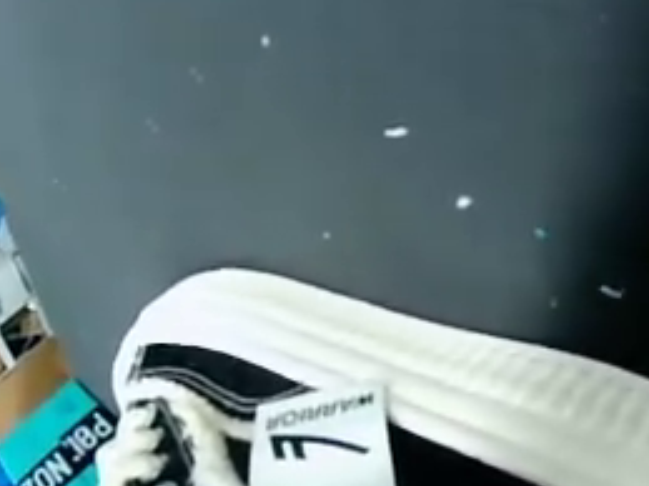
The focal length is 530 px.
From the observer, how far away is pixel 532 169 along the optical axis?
0.10m

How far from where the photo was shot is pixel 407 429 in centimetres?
11.3

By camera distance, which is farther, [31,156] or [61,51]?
[31,156]

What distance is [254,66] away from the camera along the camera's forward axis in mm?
145

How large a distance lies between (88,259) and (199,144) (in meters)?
0.19

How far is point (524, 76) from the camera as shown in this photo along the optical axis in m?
0.10

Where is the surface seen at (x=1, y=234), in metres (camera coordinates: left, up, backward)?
(1.479, 0.141, -2.096)

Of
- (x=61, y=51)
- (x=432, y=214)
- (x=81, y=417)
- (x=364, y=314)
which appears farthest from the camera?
(x=81, y=417)

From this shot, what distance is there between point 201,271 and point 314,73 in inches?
4.57

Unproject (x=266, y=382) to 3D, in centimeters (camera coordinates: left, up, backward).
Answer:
(1.7, -3.9, -14.7)

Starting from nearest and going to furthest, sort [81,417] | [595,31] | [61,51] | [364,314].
[595,31]
[364,314]
[61,51]
[81,417]

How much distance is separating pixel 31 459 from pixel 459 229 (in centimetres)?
58.2

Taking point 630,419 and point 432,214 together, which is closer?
point 630,419

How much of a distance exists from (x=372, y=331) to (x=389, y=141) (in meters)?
0.05

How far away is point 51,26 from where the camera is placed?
22.4cm

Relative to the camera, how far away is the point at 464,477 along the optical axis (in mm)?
97

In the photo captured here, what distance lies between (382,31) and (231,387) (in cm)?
10.7

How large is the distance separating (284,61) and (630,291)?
0.10 m

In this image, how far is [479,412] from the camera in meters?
0.11

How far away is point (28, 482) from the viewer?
47.5cm

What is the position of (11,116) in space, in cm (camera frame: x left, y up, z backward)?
(22.7, 10.6, -32.9)

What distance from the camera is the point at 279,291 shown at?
6.89 inches

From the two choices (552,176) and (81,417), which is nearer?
(552,176)
